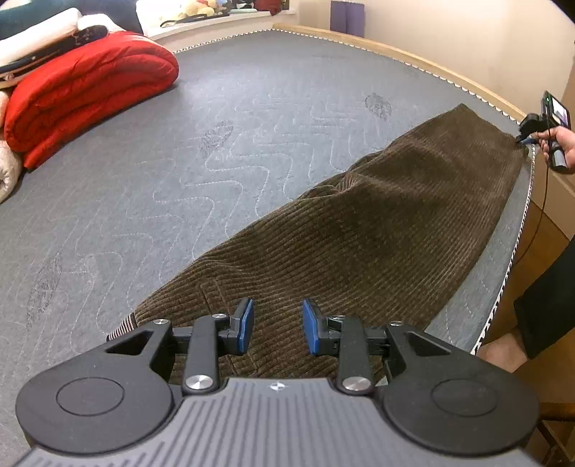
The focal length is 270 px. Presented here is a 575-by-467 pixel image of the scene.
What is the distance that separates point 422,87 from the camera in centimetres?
71.5

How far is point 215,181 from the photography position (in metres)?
0.420

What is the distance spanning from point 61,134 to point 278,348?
80.7 centimetres

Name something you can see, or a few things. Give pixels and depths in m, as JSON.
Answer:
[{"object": "bed", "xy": [223, 151], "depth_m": 0.472}, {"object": "pants", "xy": [359, 230], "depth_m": 0.318}]

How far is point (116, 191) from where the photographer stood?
0.421 metres

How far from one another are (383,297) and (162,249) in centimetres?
28.3

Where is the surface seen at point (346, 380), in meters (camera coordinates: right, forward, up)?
(0.018, 0.064, -0.037)

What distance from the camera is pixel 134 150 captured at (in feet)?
1.648

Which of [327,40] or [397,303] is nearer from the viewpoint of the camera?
[397,303]

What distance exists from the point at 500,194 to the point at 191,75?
3.208 feet

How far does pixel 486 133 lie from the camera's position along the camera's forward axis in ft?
1.703

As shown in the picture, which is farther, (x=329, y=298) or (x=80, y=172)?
(x=80, y=172)

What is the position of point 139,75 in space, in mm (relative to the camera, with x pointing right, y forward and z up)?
(-407, 603, 486)

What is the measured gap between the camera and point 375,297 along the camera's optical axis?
276mm

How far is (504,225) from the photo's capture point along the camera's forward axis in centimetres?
34.9

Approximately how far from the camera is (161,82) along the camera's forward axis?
2.218 feet

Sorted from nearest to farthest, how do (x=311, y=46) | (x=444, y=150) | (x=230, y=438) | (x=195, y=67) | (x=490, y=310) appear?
(x=230, y=438), (x=490, y=310), (x=444, y=150), (x=195, y=67), (x=311, y=46)

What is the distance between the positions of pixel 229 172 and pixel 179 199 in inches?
3.67
